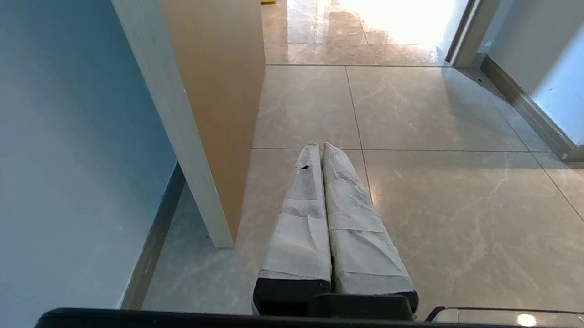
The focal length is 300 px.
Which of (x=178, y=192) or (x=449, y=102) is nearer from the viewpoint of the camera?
(x=178, y=192)

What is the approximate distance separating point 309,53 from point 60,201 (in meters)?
1.39

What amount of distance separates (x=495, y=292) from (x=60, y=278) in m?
0.94

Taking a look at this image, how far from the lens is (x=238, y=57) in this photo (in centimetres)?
84.1

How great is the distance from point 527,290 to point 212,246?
826 mm

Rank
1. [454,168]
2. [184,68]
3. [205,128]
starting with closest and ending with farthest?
[184,68] → [205,128] → [454,168]

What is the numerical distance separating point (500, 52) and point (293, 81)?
97.8 cm

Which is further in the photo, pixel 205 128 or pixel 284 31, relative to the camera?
pixel 284 31

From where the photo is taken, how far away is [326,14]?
2016 mm

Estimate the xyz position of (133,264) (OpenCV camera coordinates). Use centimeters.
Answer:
(-38.0, 23.1, 70.8)

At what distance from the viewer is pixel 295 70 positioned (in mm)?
1493

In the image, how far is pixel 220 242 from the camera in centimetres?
79.2

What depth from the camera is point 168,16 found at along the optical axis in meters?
0.39

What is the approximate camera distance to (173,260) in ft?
2.62

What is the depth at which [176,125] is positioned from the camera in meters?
0.50

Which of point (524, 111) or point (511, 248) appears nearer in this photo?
point (511, 248)

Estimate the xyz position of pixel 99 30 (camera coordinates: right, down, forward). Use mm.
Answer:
(-375, -269, 575)

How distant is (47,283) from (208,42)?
48.6 centimetres

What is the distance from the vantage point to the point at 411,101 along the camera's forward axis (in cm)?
130.4

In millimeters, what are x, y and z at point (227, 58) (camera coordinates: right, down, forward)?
(-154, -262, 706)

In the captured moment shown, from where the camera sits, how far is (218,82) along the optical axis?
0.63 m

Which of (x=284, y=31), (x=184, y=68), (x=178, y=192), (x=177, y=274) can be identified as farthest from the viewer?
(x=284, y=31)

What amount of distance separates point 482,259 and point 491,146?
1.661 ft
